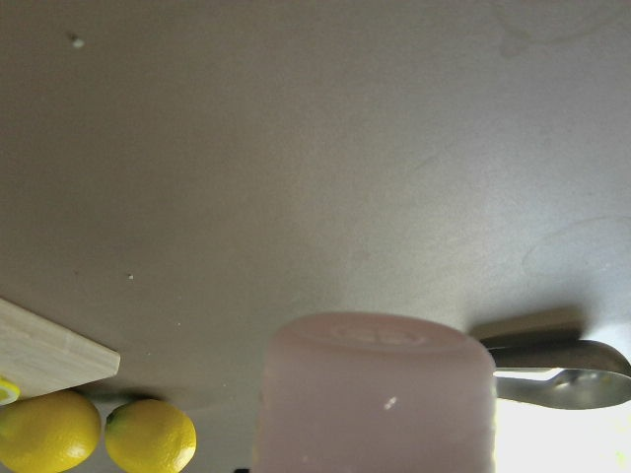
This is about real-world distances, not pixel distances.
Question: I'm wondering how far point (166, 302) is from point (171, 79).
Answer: 16.3 cm

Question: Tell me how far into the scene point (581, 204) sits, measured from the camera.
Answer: 24.1 cm

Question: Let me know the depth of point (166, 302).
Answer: 28.3 cm

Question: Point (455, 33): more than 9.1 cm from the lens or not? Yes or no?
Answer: yes

